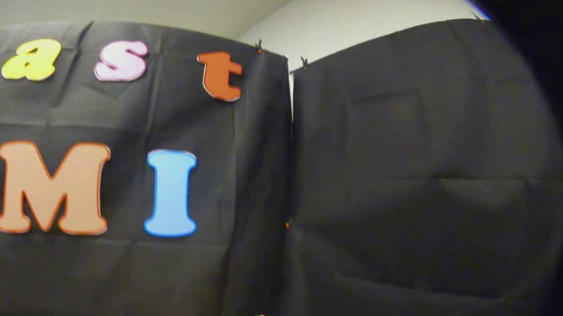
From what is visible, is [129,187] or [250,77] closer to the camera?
[129,187]

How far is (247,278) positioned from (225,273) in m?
0.094

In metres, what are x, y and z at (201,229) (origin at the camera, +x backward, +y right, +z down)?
(-0.701, -0.229, 0.234)

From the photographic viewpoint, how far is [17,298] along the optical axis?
31.0 cm

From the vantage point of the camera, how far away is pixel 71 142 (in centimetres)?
53.8

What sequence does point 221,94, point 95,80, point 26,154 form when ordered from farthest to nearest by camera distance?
1. point 221,94
2. point 95,80
3. point 26,154

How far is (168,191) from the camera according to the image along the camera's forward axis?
2.181 feet

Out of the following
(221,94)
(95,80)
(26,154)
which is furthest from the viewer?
(221,94)

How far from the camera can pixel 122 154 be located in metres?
0.623

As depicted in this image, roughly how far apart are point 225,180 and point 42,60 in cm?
76.2

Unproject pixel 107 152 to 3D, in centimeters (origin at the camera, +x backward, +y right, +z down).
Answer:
(-59.6, -45.8, -4.1)

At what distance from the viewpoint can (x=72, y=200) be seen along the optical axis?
1.649 feet

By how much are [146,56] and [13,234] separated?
0.751 meters

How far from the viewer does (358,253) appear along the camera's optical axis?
2.347 ft

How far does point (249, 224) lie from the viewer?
81.1 cm

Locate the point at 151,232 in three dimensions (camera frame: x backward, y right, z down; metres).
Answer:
(-0.608, -0.345, 0.220)

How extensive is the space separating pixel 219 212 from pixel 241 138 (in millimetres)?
286

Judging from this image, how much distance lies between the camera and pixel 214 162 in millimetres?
779

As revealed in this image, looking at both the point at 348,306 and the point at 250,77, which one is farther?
the point at 250,77

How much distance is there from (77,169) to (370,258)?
871mm

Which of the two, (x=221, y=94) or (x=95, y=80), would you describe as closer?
(x=95, y=80)

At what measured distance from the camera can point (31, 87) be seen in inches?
19.34

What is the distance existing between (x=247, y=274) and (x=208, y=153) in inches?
18.29
